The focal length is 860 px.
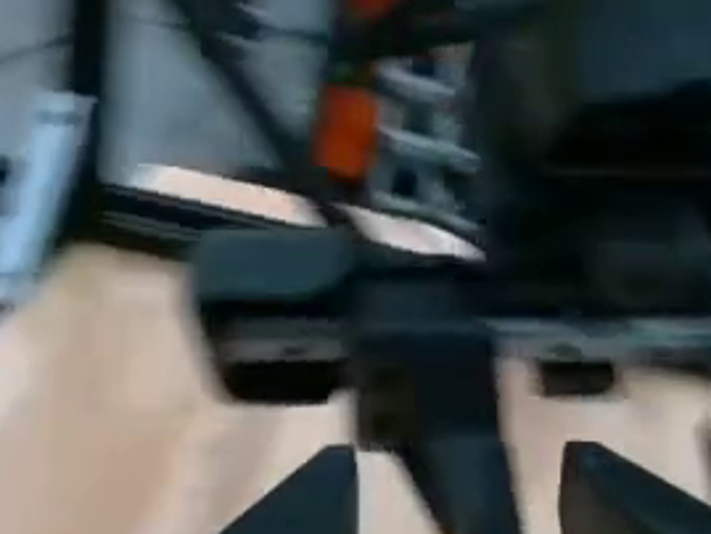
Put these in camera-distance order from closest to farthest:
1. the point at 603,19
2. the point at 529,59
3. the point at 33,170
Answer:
the point at 603,19, the point at 529,59, the point at 33,170

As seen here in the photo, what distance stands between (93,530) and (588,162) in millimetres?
306

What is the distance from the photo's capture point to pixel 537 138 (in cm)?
16.9

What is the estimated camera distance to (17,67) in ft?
11.984

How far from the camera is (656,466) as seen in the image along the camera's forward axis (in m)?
0.523

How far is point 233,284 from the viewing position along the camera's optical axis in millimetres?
168

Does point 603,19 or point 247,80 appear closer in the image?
point 603,19

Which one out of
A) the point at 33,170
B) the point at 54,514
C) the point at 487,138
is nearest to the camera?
the point at 487,138

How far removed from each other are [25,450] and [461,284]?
0.323 m

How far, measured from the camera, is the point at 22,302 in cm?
55.3

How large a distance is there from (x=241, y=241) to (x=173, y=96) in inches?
135.70

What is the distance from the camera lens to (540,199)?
0.582 feet

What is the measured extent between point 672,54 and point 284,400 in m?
0.120

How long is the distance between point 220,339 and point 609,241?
3.23 inches

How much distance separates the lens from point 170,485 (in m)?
0.425

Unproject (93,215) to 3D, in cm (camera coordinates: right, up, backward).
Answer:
(-19.2, 3.7, -63.9)

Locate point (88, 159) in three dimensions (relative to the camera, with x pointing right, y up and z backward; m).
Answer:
(-0.188, 0.074, -0.615)

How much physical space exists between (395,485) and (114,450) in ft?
0.488

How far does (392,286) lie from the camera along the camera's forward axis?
176 millimetres

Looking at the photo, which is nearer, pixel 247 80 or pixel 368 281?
pixel 368 281

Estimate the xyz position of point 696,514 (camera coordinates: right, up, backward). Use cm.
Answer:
(3.3, -2.4, -8.0)

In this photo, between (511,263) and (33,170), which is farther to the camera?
(33,170)

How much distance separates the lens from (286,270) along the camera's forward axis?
170 mm
